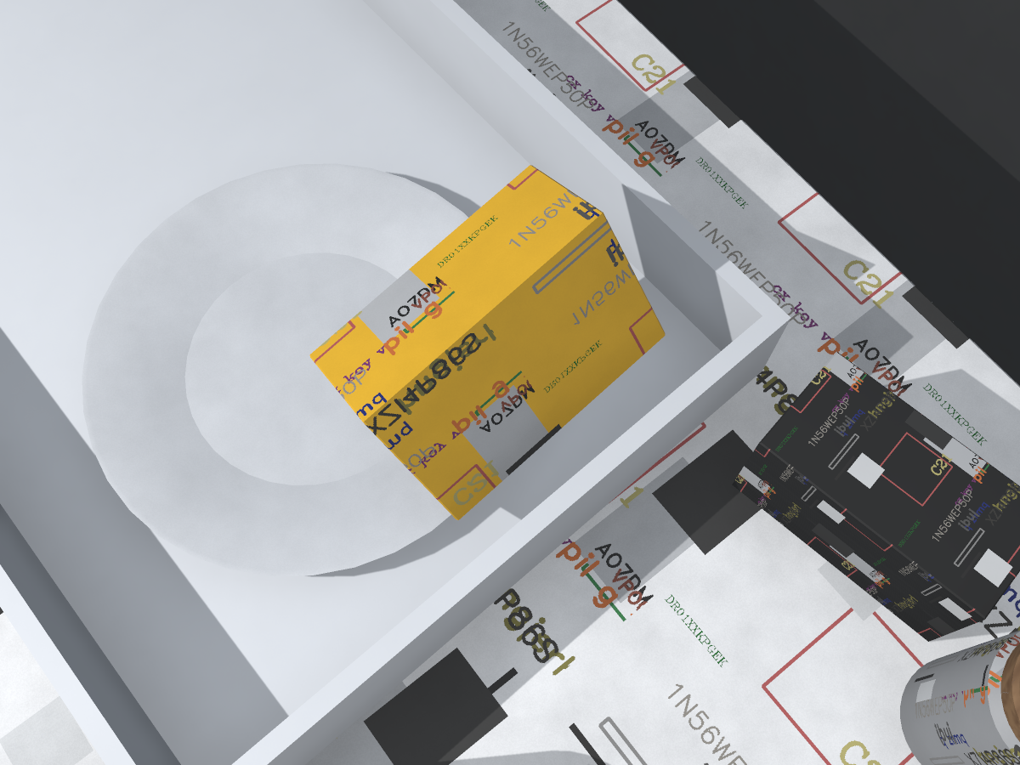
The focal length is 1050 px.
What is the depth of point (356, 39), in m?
0.721
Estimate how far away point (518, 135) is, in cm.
66.6
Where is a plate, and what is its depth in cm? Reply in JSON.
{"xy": [243, 378], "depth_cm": 62.5}
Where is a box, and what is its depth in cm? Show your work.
Position in the image: (493, 339)
Edge pixels: (380, 440), (615, 237)
Apparent size = √((615 − 380)² + (440 − 237)²) = 311 px
True size ≈ 15.1 cm
Distance from the camera = focal length × true size ÷ apparent size = 1050 × 15.1 ÷ 311 = 51.0 cm
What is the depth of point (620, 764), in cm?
54.9
